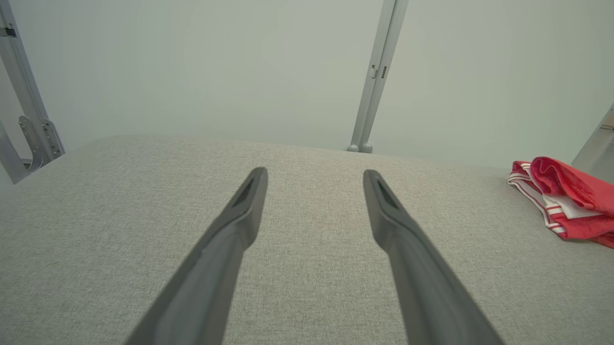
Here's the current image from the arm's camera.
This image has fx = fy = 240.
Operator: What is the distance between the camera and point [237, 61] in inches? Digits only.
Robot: 24.8
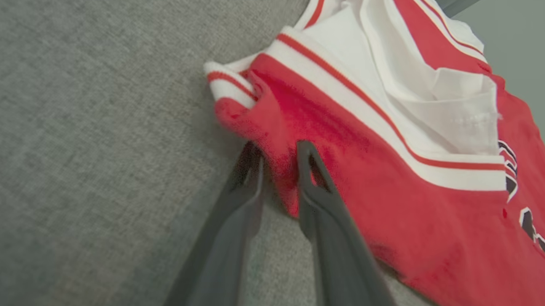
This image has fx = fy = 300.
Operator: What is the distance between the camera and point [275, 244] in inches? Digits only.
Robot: 4.1
